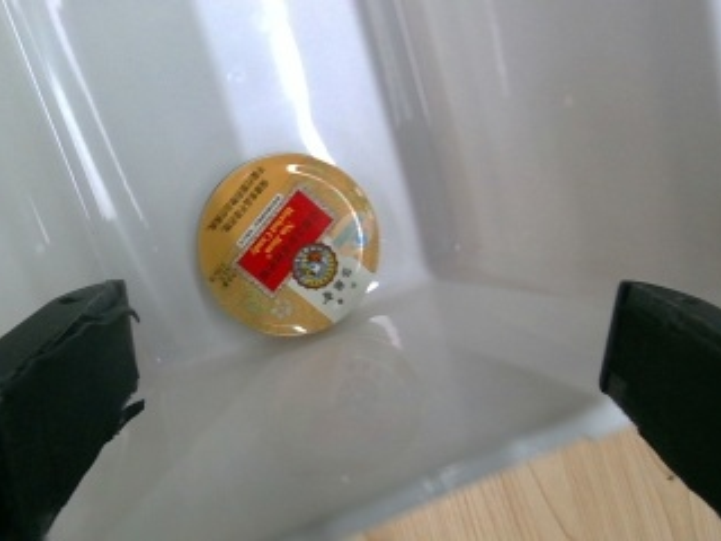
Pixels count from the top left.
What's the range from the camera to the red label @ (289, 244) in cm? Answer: 19.7 centimeters
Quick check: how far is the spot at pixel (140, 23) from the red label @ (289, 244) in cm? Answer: 10.5 centimeters
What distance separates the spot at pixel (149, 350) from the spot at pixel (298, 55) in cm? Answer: 13.9 centimeters
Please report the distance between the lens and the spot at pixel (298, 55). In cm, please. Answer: 20.4 centimeters
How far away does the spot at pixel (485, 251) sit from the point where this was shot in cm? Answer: 22.2 centimeters
